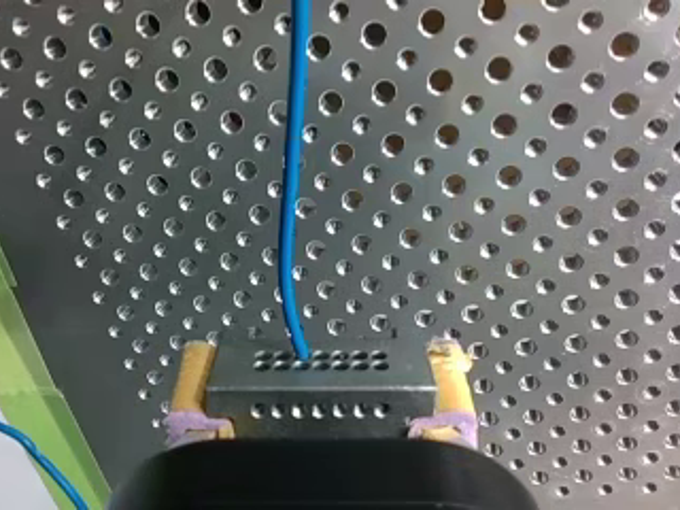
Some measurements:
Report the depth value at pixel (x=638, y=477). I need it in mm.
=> 310
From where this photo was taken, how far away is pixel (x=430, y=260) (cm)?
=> 26.8
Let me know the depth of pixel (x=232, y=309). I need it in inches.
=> 11.5
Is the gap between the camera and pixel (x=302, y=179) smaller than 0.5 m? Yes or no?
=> Yes.
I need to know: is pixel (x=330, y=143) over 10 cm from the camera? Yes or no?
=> Yes.
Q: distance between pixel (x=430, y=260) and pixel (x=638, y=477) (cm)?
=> 15.3
